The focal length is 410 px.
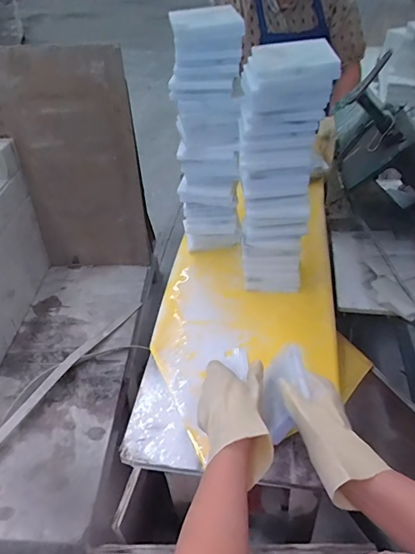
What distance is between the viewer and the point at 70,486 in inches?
42.53

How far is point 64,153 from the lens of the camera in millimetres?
1450

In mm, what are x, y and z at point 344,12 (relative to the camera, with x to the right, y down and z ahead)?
(339, -654, 1024)

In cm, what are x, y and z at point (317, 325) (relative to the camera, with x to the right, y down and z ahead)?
(20.0, 8.8, 75.2)

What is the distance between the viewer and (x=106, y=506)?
122.0 cm

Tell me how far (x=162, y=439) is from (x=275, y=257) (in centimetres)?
34.8

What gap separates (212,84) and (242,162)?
12.7cm

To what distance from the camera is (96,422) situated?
3.918ft

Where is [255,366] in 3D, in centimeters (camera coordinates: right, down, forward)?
(6.1, 11.4, 52.7)

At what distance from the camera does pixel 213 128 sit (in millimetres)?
666

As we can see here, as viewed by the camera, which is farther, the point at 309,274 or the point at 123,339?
the point at 123,339

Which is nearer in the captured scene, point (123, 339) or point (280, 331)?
point (280, 331)

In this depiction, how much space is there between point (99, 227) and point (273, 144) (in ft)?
3.792

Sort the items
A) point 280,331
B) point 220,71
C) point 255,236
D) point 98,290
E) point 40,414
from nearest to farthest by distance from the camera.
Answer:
point 220,71 → point 255,236 → point 280,331 → point 40,414 → point 98,290

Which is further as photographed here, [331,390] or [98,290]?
[98,290]

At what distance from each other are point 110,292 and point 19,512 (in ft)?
2.491

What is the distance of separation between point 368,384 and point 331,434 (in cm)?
50.9

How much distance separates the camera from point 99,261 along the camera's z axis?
1.694 meters

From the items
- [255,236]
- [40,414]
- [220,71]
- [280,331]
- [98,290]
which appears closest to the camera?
[220,71]

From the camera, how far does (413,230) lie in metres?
0.946

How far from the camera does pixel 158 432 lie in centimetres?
60.5

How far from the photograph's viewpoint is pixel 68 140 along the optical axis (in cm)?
141.9

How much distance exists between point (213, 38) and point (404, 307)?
23.35 inches
